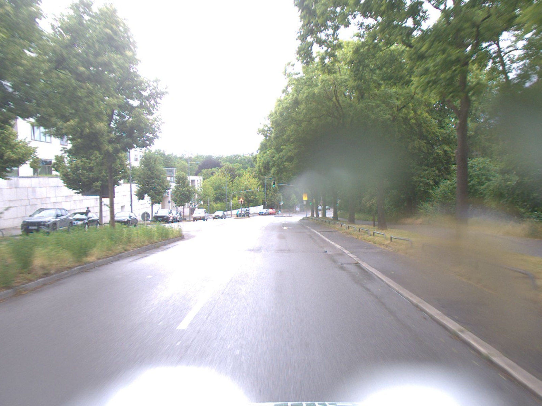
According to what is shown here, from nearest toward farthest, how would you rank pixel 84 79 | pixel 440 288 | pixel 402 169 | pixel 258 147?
1. pixel 440 288
2. pixel 84 79
3. pixel 402 169
4. pixel 258 147

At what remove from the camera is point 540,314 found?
7211 millimetres

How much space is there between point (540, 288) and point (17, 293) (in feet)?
27.6

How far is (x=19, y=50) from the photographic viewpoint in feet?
33.8

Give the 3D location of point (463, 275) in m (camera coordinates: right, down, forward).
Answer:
(3.79, 1.35, 10.64)

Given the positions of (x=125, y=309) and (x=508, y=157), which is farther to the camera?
(x=508, y=157)

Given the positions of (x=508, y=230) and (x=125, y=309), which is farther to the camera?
(x=508, y=230)

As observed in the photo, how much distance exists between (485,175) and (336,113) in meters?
9.23

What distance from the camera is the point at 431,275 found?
1137 cm

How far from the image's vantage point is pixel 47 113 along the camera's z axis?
42.8 ft

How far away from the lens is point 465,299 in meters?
8.32

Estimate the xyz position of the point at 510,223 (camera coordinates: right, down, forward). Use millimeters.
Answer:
(10393, 833, 23446)

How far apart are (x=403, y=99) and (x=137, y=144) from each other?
1356cm

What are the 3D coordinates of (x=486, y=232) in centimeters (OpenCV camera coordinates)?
(942, 123, 2364)

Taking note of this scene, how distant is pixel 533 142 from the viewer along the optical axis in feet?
71.3

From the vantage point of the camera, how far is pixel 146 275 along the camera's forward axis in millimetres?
12036

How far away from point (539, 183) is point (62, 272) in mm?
19847

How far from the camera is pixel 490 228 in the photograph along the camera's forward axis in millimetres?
23708

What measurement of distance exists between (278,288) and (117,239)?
8.49 m

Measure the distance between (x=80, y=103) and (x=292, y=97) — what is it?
16233 mm

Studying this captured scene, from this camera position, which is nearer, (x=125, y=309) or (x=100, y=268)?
(x=125, y=309)

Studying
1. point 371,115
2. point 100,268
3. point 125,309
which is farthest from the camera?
point 371,115

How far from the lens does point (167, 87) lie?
20.0 metres
